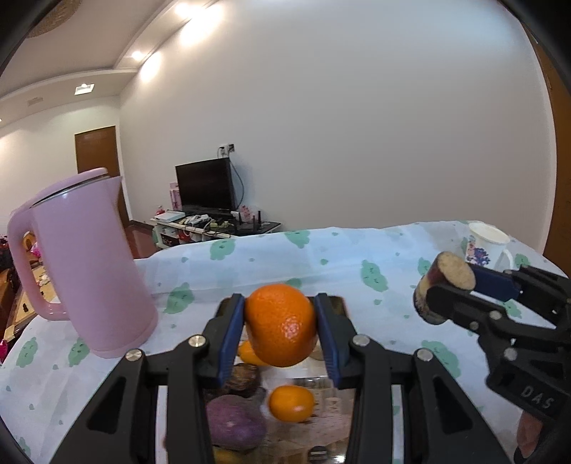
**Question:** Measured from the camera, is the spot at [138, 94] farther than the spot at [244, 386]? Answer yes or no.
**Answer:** Yes

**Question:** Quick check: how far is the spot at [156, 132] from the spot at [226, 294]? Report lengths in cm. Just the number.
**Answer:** 282.3

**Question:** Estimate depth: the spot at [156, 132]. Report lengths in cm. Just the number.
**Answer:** 219.4

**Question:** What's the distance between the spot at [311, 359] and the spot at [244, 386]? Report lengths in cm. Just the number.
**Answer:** 8.1

